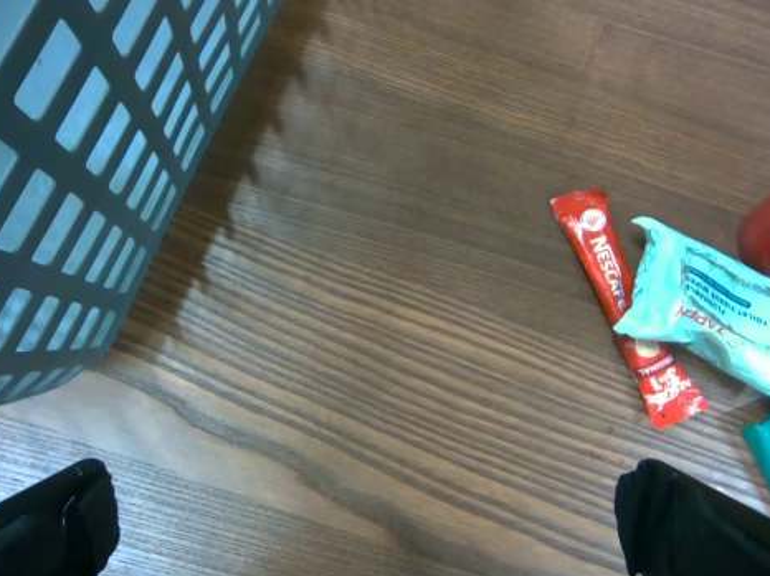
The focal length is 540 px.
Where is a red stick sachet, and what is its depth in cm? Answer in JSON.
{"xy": [673, 396], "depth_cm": 31.7}
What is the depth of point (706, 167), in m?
0.353
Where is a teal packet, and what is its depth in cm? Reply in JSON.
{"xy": [712, 306], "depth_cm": 30.3}
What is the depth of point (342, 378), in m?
0.319
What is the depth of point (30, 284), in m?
0.195
